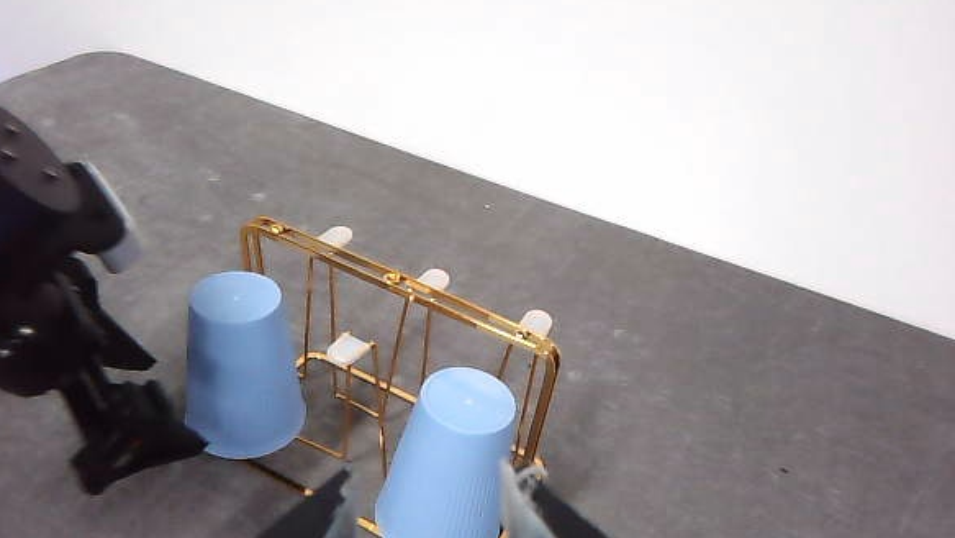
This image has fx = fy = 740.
(1) Quick sanity check: is the light blue cup near x=246, y=407 closer than 86 centimeters to the end effector tips?
Solution: Yep
